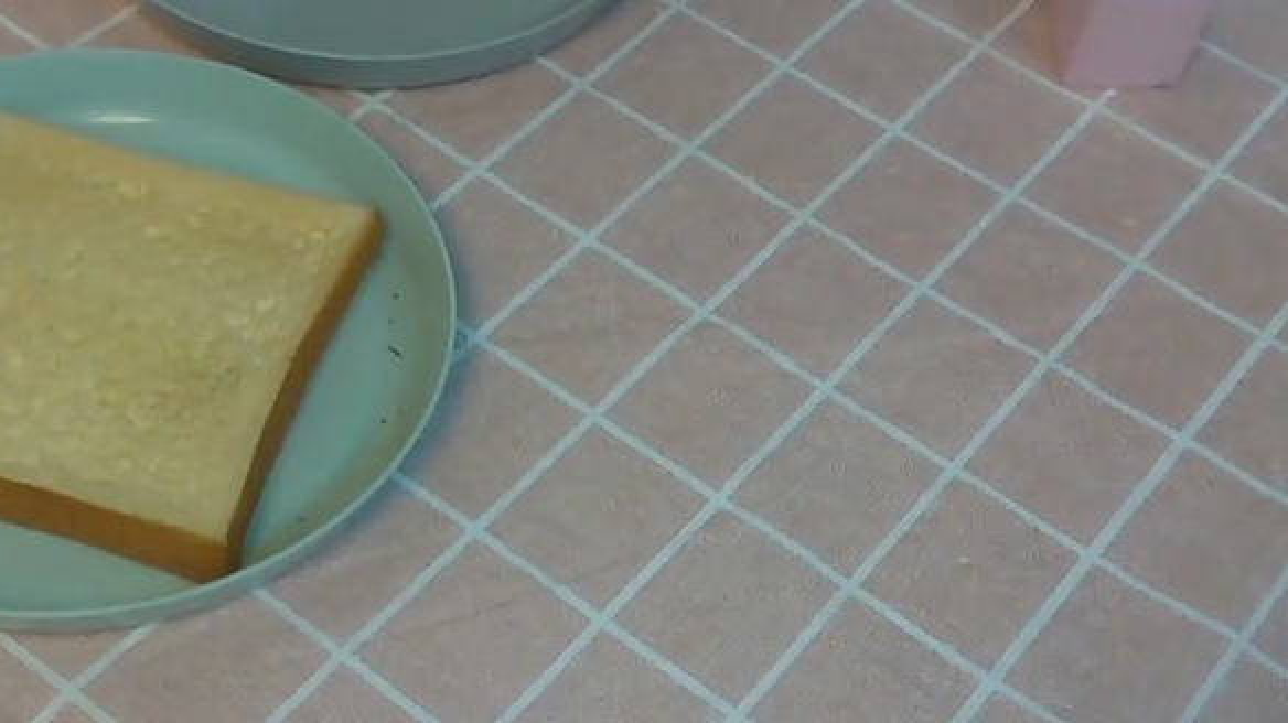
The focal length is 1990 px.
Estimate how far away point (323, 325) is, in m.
0.511
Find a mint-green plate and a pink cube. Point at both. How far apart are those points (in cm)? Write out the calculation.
Mint-green plate: at (177, 106), depth ≈ 55.8 cm
Pink cube: at (1128, 3), depth ≈ 57.1 cm
Difference across the image ≈ 27.2 cm
Depth difference = 57.1 − 55.8 = 1.3 cm
Straight-line distance = √(difference across the image² + depth difference²) = √(27.2² + 1.3²) = 27.2 cm
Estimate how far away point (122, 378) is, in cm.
48.7
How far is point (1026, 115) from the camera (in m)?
0.590
